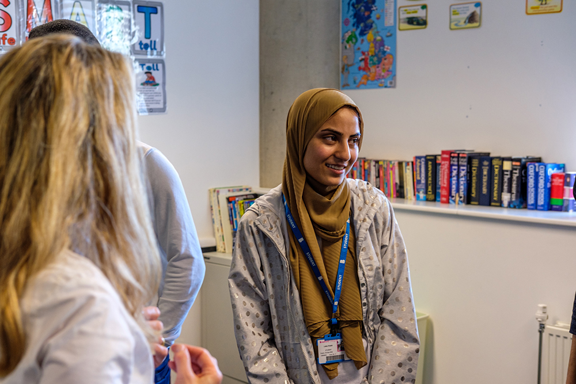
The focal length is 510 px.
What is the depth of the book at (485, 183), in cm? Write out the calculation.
Endpoints: (485, 156), (484, 205)
True span ≈ 28.4 cm
Span in the image = √((485 − 484)² + (205 − 156)²) = 49 px
Distance = focal length × true span / span in the image = 510 × 28.4 / 49 = 295.6 cm
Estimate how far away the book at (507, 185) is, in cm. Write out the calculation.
Endpoints: (507, 157), (505, 207)
True span ≈ 28.2 cm
Span in the image = √((507 − 505)² + (207 − 157)²) = 50 px
Distance = focal length × true span / span in the image = 510 × 28.2 / 50 = 287.6 cm
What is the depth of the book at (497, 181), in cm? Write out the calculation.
Endpoints: (497, 156), (495, 205)
True span ≈ 28.1 cm
Span in the image = √((497 − 495)² + (205 − 156)²) = 49 px
Distance = focal length × true span / span in the image = 510 × 28.1 / 49 = 292.5 cm
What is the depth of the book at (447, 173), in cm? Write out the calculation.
Endpoints: (447, 150), (442, 203)
True span ≈ 32.3 cm
Span in the image = √((447 − 442)² + (203 − 150)²) = 53 px
Distance = focal length × true span / span in the image = 510 × 32.3 / 53 = 310.8 cm
